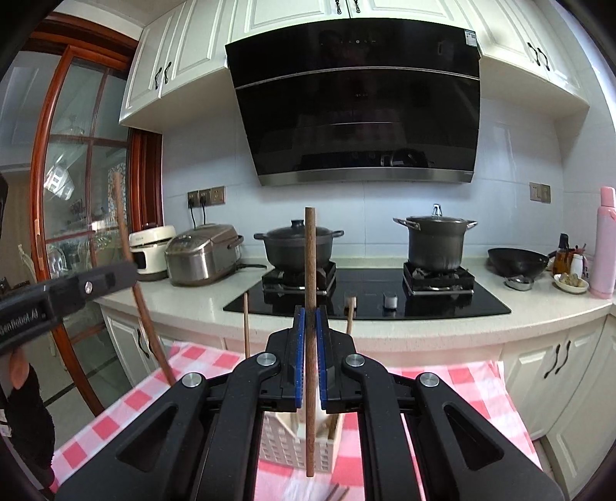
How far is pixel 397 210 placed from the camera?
3.171ft

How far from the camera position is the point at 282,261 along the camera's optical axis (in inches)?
29.15

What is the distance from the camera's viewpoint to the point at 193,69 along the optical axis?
659 mm

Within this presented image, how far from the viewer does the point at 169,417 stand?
0.05 meters

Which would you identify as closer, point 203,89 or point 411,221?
point 411,221

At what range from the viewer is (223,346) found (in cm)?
59.0

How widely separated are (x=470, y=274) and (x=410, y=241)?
0.23 metres

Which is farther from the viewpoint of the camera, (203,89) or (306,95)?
(203,89)

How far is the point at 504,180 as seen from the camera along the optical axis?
802 millimetres

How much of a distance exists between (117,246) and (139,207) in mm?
335

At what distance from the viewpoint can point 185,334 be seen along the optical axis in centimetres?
61.3

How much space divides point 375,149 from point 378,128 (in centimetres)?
8.3

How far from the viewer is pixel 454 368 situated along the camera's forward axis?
16.98 inches

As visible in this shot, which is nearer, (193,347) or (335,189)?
(193,347)

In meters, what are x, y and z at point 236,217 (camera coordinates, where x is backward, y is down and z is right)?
(-1.144, -0.187, -0.366)

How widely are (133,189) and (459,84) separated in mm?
1677

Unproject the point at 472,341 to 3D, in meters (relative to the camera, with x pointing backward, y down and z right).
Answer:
(-0.411, 0.191, 0.360)

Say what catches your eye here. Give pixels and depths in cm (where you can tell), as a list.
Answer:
- rice cooker (205, 252): 82.3 cm
- counter (385, 328): 49.2 cm
- pink flask (605, 246)
- wok (517, 260)
